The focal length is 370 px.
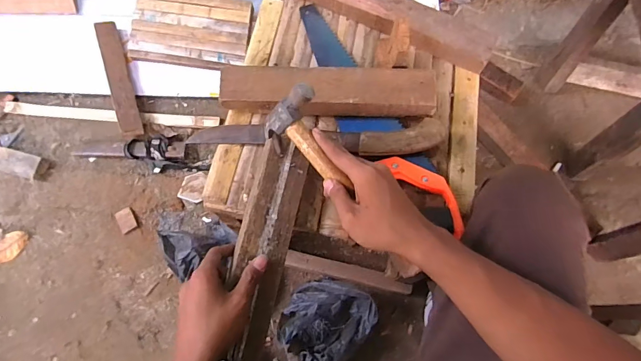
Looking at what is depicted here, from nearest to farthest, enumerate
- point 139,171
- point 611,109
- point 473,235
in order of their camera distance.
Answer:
1. point 473,235
2. point 139,171
3. point 611,109

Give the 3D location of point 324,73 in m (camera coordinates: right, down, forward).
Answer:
(0.006, -0.152, 0.537)

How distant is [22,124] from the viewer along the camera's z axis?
1.094m

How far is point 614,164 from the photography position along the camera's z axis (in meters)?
1.045

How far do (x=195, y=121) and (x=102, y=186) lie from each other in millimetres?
299

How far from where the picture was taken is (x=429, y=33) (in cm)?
57.9

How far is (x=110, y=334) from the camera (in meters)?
0.861

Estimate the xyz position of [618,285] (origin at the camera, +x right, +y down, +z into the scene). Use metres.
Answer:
(0.749, 0.266, 0.949)

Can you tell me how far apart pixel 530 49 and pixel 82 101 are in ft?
4.425

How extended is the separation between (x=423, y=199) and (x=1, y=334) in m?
1.033

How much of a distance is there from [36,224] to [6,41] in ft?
1.990

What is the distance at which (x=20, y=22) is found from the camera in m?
1.146

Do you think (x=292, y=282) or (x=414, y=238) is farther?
(x=292, y=282)

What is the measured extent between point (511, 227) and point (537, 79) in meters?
0.903

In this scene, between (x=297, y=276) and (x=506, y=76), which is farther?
(x=506, y=76)

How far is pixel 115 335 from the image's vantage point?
33.89 inches

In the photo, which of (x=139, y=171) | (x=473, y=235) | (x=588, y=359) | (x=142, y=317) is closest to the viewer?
(x=588, y=359)

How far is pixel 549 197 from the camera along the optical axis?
42.4cm

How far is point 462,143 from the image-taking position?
0.550m

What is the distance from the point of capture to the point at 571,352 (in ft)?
1.092

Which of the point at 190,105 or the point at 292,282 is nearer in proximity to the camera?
the point at 292,282

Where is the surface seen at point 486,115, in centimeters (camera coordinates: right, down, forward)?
(44.8, -17.6, 102.3)

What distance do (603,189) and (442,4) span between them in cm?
70.9
